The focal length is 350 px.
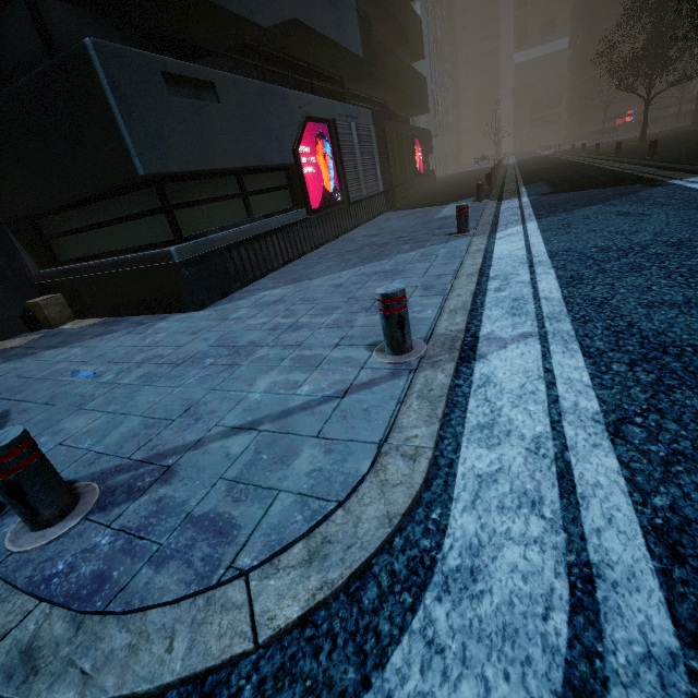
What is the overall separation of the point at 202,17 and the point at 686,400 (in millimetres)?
8873

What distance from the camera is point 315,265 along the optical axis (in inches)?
278

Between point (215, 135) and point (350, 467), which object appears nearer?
point (350, 467)

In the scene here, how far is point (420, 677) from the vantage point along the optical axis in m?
1.09

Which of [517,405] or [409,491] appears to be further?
[517,405]

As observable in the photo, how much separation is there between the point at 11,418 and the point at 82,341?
2315mm

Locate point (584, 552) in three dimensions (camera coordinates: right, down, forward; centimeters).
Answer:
(88, 77, 131)

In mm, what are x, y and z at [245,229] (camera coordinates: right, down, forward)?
(-1958, -2268, 6629)

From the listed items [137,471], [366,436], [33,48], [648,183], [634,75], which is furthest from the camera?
[634,75]

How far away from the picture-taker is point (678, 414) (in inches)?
71.4

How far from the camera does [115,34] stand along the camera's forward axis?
5.76 meters

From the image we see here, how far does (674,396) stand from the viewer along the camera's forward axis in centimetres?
194

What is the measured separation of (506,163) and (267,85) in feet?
116

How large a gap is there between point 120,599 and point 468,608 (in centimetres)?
140

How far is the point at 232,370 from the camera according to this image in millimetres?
3301

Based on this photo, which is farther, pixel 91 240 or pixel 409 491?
pixel 91 240

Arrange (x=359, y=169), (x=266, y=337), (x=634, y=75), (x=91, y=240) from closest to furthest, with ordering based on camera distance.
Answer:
(x=266, y=337)
(x=91, y=240)
(x=359, y=169)
(x=634, y=75)

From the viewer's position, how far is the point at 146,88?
482 centimetres

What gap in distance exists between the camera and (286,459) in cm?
203

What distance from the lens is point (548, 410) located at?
204 centimetres

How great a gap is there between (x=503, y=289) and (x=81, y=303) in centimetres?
733

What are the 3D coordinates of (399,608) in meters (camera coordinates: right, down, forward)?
(0.19, 0.96, 1.29)

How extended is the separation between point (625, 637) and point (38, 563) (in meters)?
2.46
